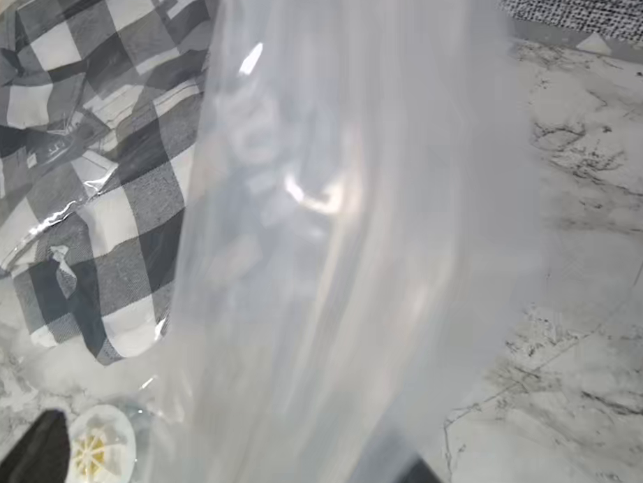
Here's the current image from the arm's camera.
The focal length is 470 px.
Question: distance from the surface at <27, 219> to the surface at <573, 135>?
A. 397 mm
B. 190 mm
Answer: A.

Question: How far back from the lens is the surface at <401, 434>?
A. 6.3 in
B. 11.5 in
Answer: B.

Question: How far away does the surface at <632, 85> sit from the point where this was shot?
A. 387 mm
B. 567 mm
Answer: A.

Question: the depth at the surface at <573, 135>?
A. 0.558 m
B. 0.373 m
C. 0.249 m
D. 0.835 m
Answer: B.

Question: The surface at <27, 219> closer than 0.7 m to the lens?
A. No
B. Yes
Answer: B.

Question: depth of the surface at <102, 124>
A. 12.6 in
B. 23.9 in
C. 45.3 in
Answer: A.

